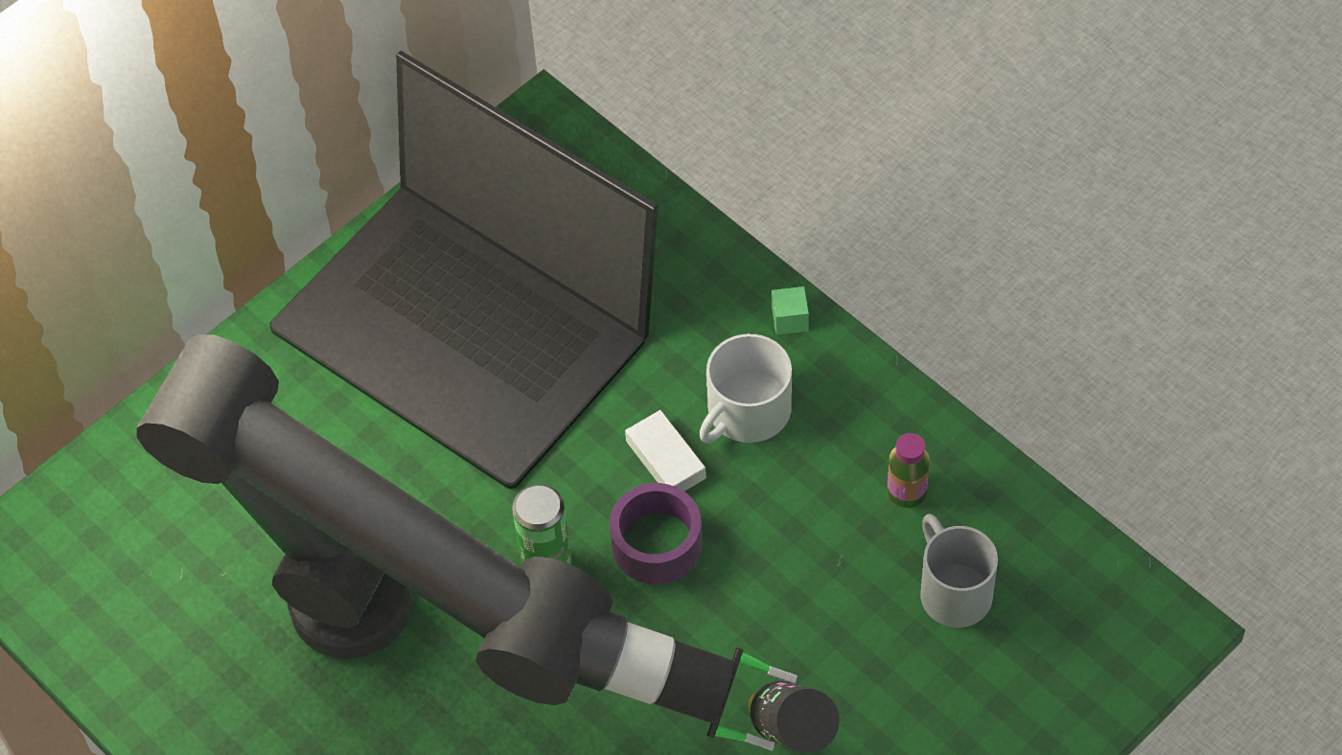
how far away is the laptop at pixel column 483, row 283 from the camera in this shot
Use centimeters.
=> 316 centimeters
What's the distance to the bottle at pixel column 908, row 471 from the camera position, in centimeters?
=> 294 centimeters
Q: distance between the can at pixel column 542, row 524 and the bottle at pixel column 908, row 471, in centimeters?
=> 39 centimeters
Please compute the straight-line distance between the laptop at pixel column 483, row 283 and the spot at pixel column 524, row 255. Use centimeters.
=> 6 centimeters
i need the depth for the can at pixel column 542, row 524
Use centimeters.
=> 285 centimeters
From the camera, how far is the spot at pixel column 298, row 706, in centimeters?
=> 290 centimeters
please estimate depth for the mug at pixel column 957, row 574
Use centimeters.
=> 295 centimeters
